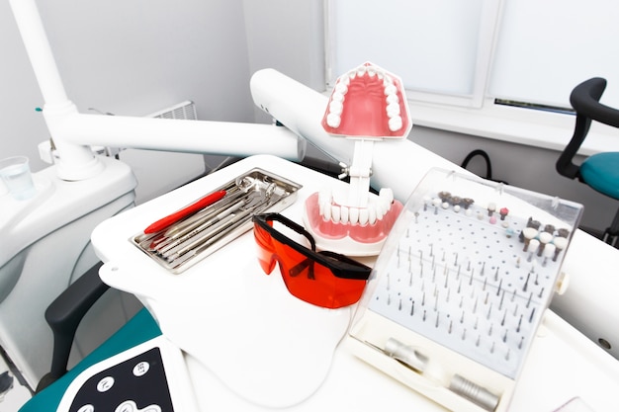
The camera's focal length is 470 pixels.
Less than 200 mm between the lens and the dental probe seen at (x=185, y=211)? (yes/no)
no
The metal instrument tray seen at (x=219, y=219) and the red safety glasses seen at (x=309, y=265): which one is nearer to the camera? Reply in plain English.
The red safety glasses is closer.
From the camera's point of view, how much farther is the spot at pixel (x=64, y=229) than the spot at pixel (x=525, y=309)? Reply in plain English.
Something like 289 mm.
